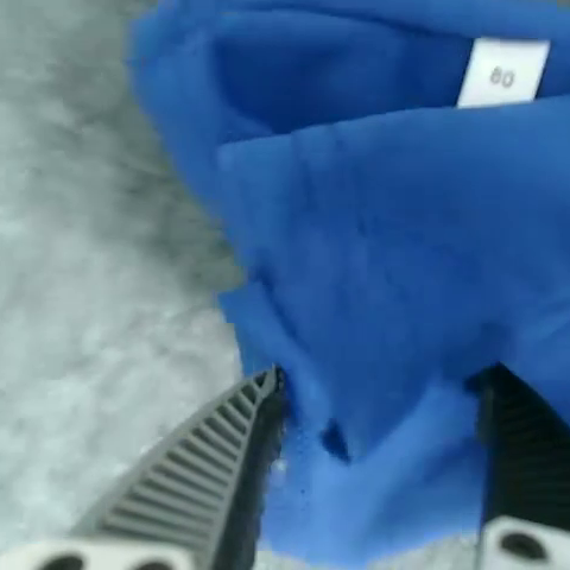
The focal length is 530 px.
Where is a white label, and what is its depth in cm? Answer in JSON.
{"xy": [501, 74], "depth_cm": 10.8}
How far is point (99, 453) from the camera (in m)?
0.146
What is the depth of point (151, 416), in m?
0.142
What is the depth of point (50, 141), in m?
0.115
